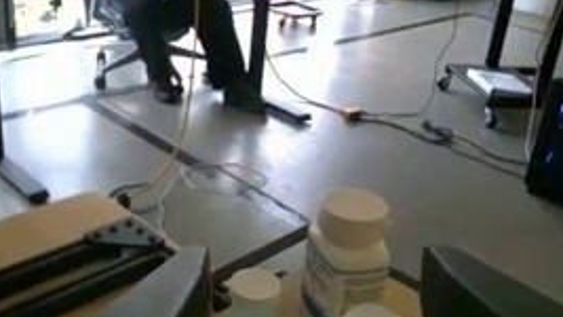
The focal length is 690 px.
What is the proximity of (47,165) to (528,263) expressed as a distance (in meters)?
1.842

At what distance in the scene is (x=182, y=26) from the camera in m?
3.247

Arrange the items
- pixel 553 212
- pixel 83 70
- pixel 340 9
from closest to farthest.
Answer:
pixel 553 212 → pixel 83 70 → pixel 340 9

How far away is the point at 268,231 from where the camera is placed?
2.401 meters

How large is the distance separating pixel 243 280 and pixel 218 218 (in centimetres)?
210.4

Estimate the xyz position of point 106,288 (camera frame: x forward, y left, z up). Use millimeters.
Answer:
(669, 173, -128)

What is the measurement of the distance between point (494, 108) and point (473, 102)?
21.0cm

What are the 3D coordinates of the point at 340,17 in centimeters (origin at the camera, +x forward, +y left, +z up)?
(512.8, -43.9, 105.2)

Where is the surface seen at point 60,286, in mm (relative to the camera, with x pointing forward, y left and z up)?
(650, 213, -123)

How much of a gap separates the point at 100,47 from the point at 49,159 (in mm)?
1457

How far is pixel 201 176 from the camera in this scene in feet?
8.993

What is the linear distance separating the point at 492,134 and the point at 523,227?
89.5cm

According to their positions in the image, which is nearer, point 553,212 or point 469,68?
point 553,212

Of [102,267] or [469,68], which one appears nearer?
[102,267]

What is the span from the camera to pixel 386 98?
3.701 m

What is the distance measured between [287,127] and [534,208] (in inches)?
45.63

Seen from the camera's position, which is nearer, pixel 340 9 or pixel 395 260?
pixel 395 260

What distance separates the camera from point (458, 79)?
4.059 m

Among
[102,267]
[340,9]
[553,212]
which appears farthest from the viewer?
[340,9]

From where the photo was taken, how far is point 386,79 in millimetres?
3993

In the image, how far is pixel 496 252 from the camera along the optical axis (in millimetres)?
2408

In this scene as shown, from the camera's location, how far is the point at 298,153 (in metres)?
3.007

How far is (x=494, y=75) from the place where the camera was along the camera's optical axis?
377.7 cm
